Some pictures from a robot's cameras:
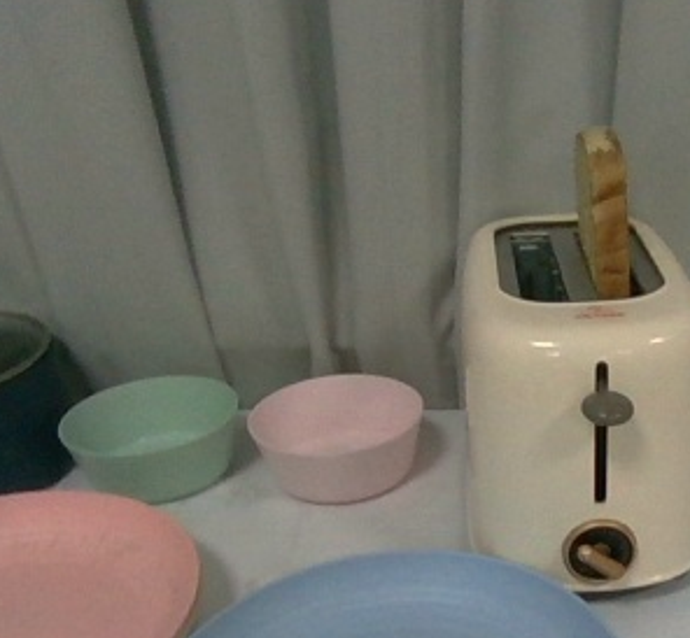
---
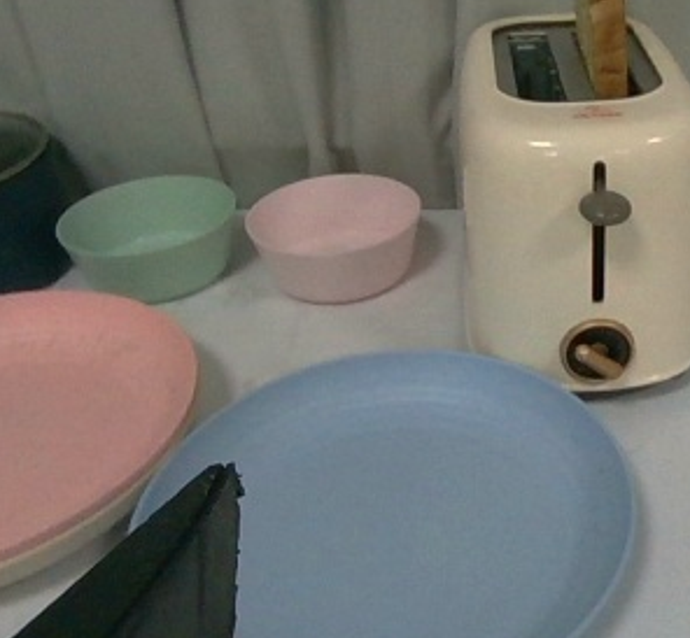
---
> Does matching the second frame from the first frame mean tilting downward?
yes
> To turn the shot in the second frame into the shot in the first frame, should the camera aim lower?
no
